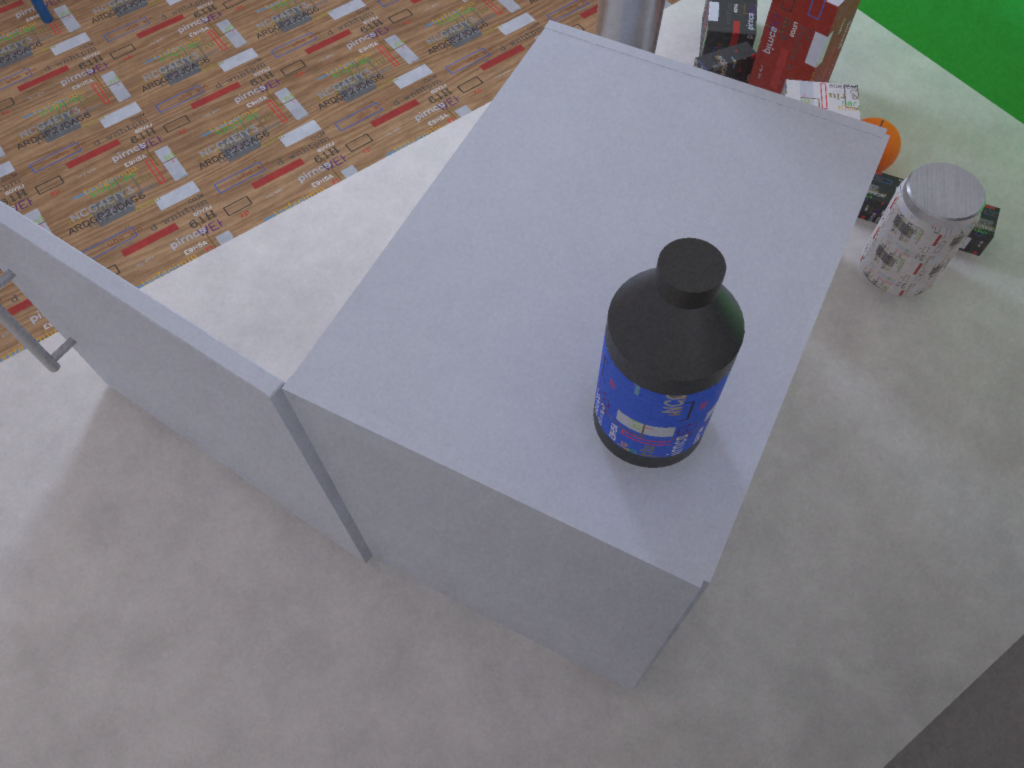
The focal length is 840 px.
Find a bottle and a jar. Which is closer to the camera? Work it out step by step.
Bottle: pixel (667, 355), depth ~ 38.7 cm
Jar: pixel (922, 228), depth ~ 85.8 cm
Compare the depths: 38.7 < 85.8
Closer: bottle
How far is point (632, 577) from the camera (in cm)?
48.9
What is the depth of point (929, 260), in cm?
89.1
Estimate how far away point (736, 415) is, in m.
0.50
